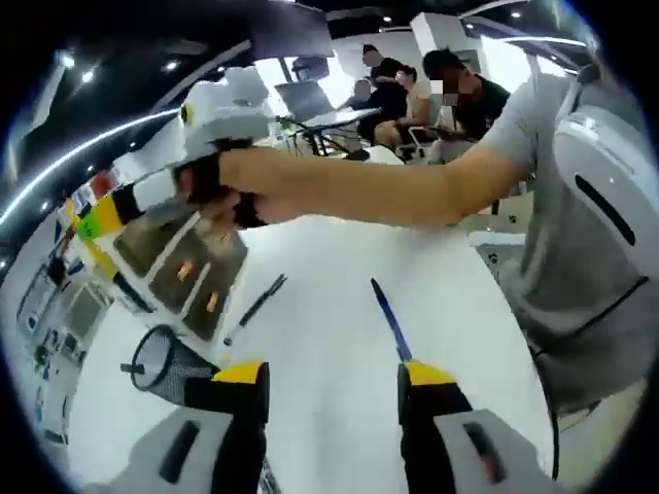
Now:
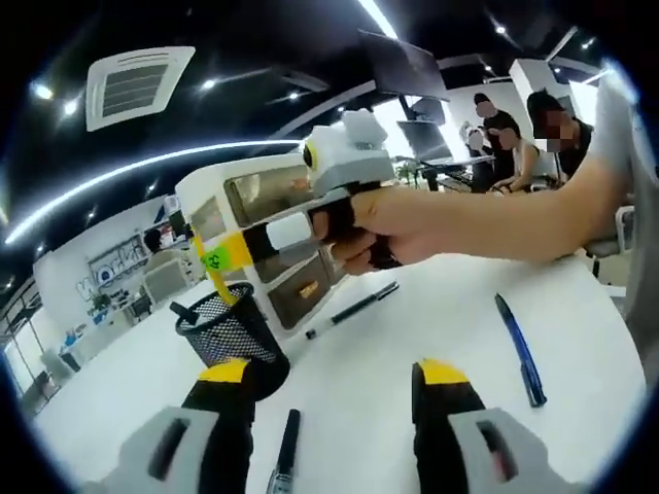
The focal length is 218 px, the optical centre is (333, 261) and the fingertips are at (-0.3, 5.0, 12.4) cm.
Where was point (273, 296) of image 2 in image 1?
[186, 320]
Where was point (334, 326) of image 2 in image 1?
[243, 329]
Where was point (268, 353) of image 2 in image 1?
[203, 369]
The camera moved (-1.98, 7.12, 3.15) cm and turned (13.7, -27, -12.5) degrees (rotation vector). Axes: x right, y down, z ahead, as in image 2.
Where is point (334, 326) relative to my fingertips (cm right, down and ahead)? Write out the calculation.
Same point in image 1: (243, 329)
Lens distortion: small
Without the rotation = (243, 329) rotated by (-13.7, 27, 12.5) degrees = (329, 372)
Parallax in y = 372 - 326 = 46 px
Pixels from centre = 372 - 261 = 111 px
Depth = (focal length × move down - pixels from centre × move ahead) / parallax = (218 × 7.12 - 111 × 3.15) / 46 = (1552.16 - 349.65) / 46 = 1202.51 / 46 = 26.1 cm
Right of the camera ≈ 0.0 cm
Down from the camera ≈ 8.1 cm
From the fingertips = (right, down, depth) - fingertips = (0.0, 8.1, 26.1) - (-0.3, 5.0, 12.4) = (0.3, 3.1, 13.7) cm
Would closing now pinch that exact spot? no
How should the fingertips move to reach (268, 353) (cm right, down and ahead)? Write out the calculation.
Same point in image 1: (203, 369)
Lens distortion: too large to triangulate
Depth ≈ 18.8 cm
Right of the camera ≈ -6.2 cm
Down from the camera ≈ 8.8 cm
From the fingertips = (right, down, depth) - fingertips = (-6.2, 8.8, 18.8) - (-0.3, 5.0, 12.4) = (-5.9, 3.8, 6.4) cm
Would closing now pinch that exact spot? no
